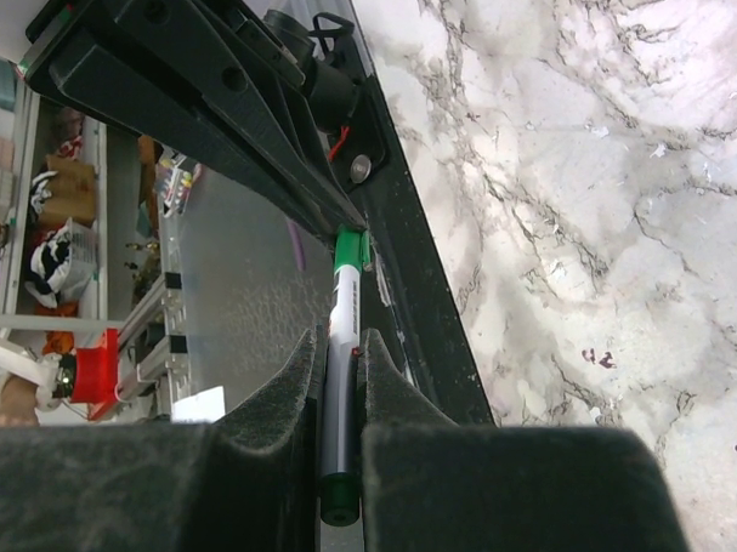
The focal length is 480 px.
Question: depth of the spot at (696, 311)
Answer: 263 mm

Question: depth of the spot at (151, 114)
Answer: 170 mm

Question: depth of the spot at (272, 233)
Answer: 609 mm

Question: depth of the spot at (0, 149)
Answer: 2091 mm

